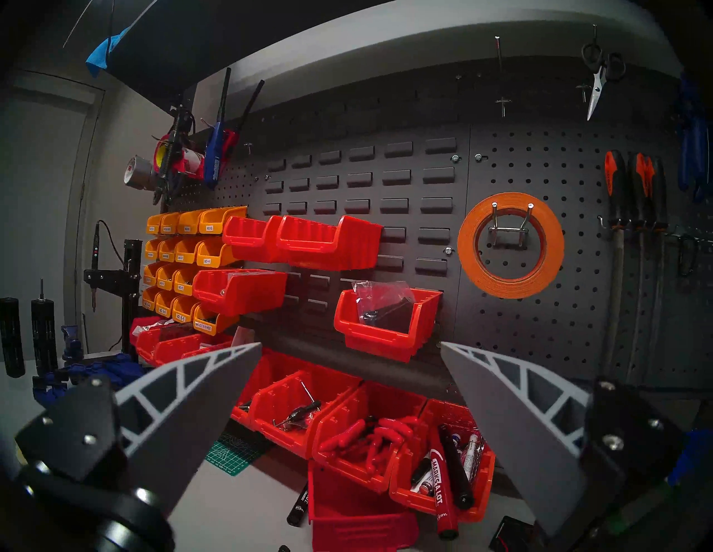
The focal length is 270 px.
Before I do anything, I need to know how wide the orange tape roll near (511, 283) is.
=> ~4.4 inches.
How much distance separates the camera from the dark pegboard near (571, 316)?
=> ~13.5 inches.
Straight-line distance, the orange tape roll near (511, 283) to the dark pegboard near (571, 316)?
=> ~6.0 inches.
